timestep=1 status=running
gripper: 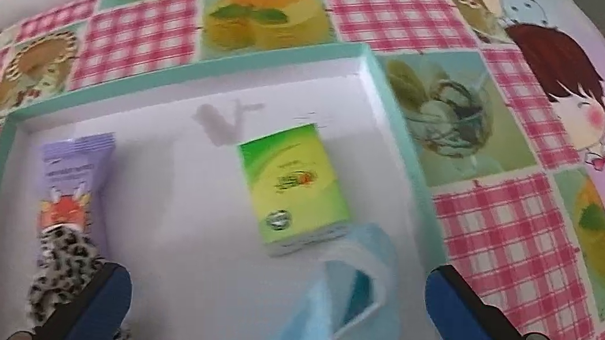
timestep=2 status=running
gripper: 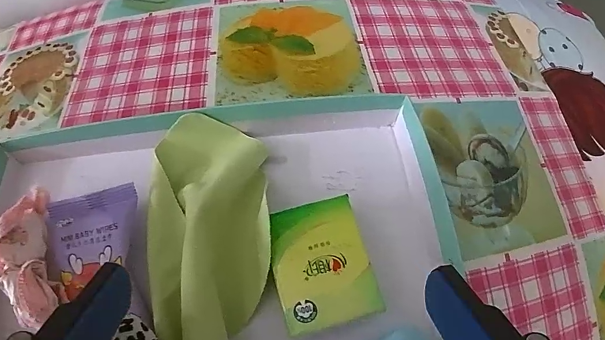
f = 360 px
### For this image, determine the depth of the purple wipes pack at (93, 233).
18 cm

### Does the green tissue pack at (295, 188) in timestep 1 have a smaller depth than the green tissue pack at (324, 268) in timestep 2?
No

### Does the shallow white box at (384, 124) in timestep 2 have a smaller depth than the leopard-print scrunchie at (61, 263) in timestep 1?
No

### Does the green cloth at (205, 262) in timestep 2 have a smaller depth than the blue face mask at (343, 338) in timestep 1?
No

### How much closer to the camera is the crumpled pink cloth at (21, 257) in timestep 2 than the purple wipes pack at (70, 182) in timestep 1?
4 cm

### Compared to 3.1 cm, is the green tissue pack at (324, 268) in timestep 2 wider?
Yes

